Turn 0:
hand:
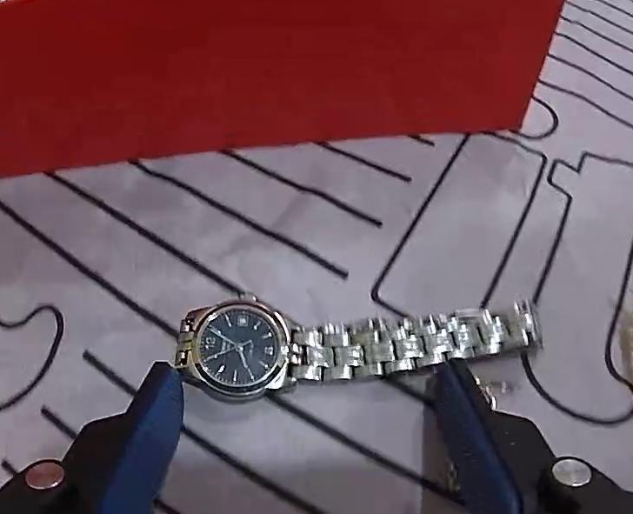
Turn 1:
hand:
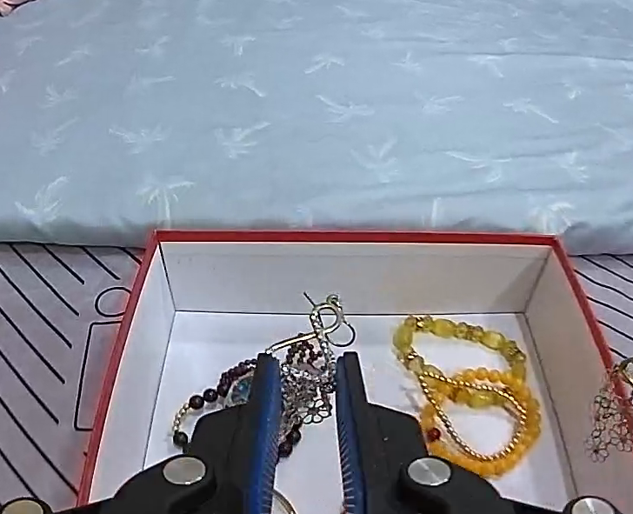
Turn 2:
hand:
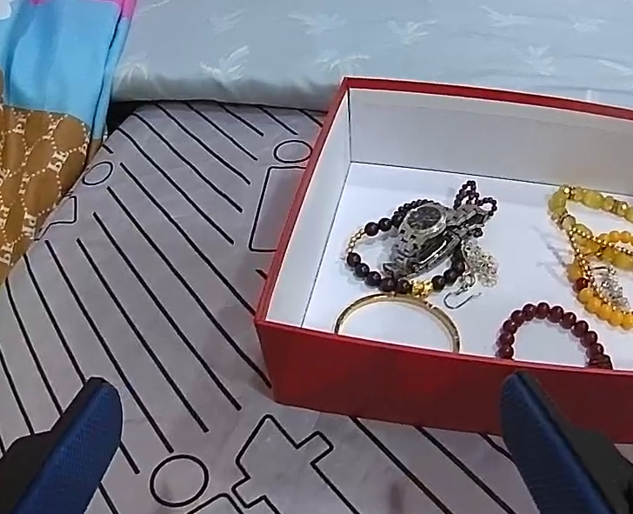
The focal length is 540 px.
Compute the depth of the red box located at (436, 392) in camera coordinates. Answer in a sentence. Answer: The camera is separated from the red box located at (436, 392) by 20.0 centimetres.
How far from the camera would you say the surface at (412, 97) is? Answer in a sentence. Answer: From where the picture was taken, the surface at (412, 97) is about 30.8 centimetres away.
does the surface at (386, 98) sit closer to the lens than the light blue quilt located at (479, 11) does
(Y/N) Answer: Y
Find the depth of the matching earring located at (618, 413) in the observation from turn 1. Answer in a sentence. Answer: Seen from the camera, the matching earring located at (618, 413) in the observation from turn 1 lies at a depth of 20.9 centimetres.
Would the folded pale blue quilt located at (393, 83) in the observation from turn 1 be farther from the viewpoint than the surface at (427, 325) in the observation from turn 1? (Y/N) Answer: Y
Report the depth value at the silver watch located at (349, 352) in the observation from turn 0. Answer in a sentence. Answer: The depth at the silver watch located at (349, 352) in the observation from turn 0 is 12.6 centimetres.
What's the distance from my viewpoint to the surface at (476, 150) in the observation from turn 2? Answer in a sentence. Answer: The surface at (476, 150) in the observation from turn 2 sits 32.2 centimetres from the camera.
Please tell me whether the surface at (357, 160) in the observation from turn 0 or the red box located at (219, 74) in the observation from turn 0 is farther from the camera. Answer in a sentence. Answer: Of the pair the surface at (357, 160) in the observation from turn 0 and the red box located at (219, 74) in the observation from turn 0, the one farther out is the surface at (357, 160) in the observation from turn 0.
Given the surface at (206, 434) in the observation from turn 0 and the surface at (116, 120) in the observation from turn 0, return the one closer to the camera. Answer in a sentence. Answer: Of the two, the surface at (206, 434) in the observation from turn 0 and the surface at (116, 120) in the observation from turn 0, the one nearest the camera is the surface at (206, 434) in the observation from turn 0.
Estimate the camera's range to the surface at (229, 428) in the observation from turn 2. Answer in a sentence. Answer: The camera's distance to the surface at (229, 428) in the observation from turn 2 comes out to 23.3 centimetres.
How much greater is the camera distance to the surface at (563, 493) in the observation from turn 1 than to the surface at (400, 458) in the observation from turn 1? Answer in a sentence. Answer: Seen from the camera, the surface at (563, 493) in the observation from turn 1 lies further off than the surface at (400, 458) in the observation from turn 1 by about 15.2 centimetres.
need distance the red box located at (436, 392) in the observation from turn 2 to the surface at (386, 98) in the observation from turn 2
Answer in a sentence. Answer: Measured point to point, the red box located at (436, 392) in the observation from turn 2 and the surface at (386, 98) in the observation from turn 2 are 18.5 centimetres apart.
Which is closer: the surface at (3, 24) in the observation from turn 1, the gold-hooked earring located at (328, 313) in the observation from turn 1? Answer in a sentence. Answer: Comparing the surface at (3, 24) in the observation from turn 1 and the gold-hooked earring located at (328, 313) in the observation from turn 1, the smaller distance from the camera belongs to the gold-hooked earring located at (328, 313) in the observation from turn 1.
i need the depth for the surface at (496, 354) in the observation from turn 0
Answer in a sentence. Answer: The depth at the surface at (496, 354) in the observation from turn 0 is 13.0 centimetres.
